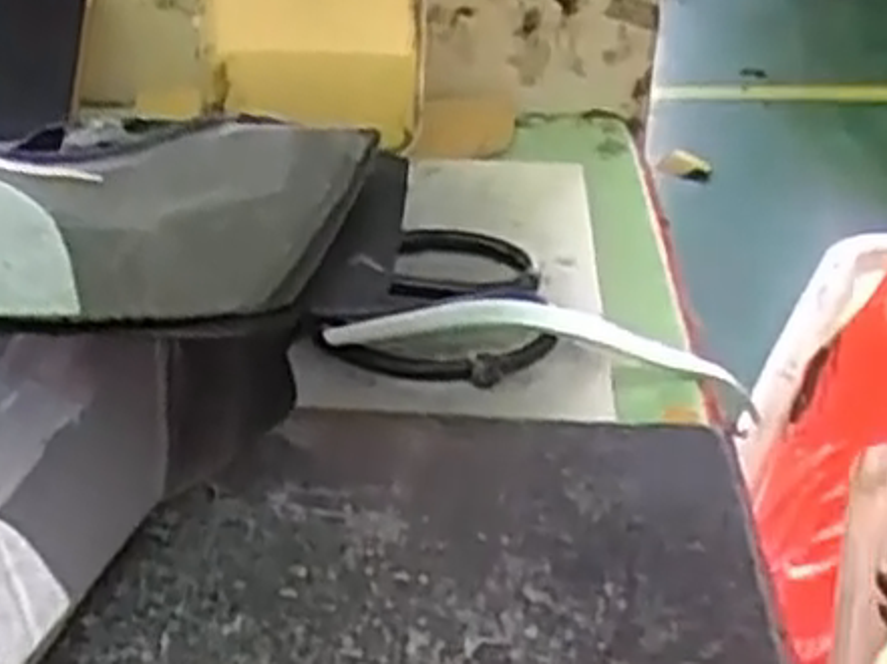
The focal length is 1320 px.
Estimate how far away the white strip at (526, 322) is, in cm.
51.7
